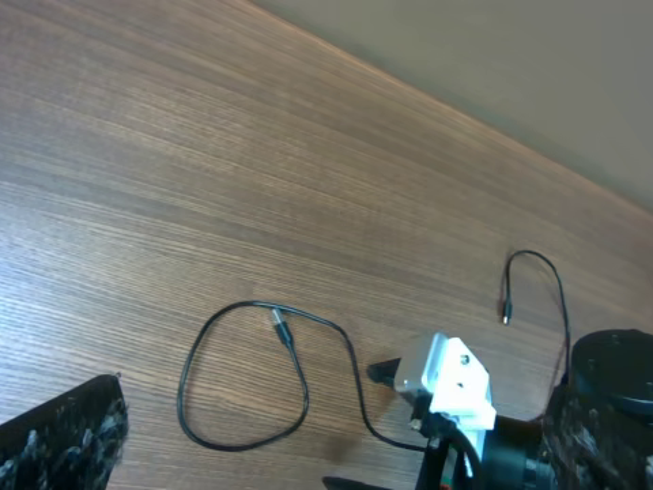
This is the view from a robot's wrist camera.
Query: What's the camera depth reading for the small plug at x=280, y=325, in cm? Format: JSON
Result: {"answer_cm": 36.3}
